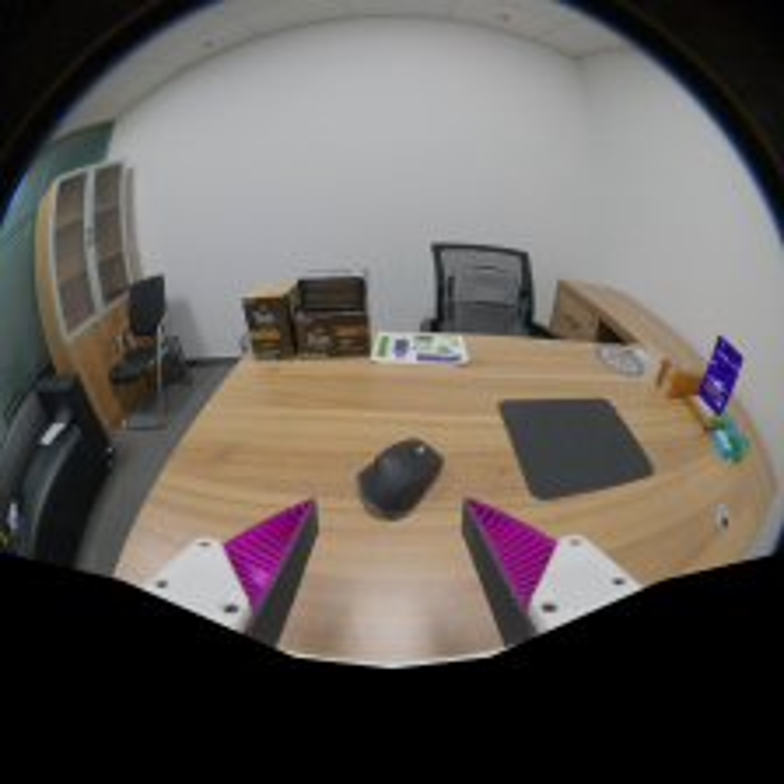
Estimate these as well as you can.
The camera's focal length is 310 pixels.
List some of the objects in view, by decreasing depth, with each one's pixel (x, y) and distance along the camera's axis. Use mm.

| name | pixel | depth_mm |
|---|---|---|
| black chair | [148, 313] | 1417 |
| wooden cabinet | [579, 313] | 1171 |
| black chair | [477, 288] | 1027 |
| white printed booklet | [390, 348] | 663 |
| brown cardboard box | [320, 334] | 592 |
| brown cardboard box | [316, 288] | 555 |
| brown cardboard box | [271, 306] | 546 |
| black mouse pad | [561, 446] | 410 |
| black computer mouse | [393, 484] | 325 |

